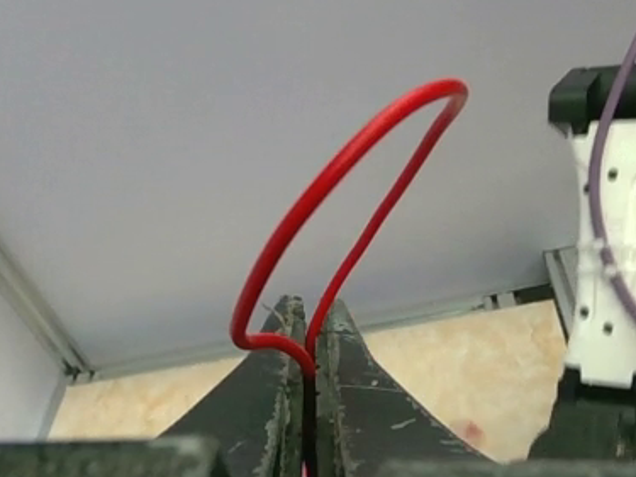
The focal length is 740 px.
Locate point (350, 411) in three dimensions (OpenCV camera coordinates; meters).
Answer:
(0.004, 0.021, 0.088)

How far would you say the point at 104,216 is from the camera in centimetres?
97.4

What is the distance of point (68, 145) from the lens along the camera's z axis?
35.70 inches

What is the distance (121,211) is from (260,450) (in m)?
0.93

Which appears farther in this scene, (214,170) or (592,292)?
(214,170)

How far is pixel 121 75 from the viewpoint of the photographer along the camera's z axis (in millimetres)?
842

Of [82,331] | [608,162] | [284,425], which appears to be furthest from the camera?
[82,331]

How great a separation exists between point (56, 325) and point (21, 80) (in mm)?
403

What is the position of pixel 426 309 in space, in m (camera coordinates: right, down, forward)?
(0.149, 0.098, 1.014)

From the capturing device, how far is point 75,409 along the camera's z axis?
1047 mm

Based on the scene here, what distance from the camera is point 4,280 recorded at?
3.367ft

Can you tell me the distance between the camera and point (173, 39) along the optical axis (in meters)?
0.81

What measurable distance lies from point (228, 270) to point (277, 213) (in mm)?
124

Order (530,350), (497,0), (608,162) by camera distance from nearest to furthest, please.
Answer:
(608,162)
(497,0)
(530,350)

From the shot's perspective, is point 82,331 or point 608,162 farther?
point 82,331

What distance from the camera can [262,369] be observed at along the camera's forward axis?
104 millimetres

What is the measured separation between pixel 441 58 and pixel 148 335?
60.4 centimetres

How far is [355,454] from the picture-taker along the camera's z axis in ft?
0.24

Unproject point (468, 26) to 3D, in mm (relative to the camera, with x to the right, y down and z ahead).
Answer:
(163, -230, 788)

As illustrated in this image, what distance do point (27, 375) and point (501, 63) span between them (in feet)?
2.54

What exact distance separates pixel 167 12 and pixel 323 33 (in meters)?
0.17

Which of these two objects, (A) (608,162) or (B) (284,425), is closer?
(B) (284,425)

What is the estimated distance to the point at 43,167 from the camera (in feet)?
3.05
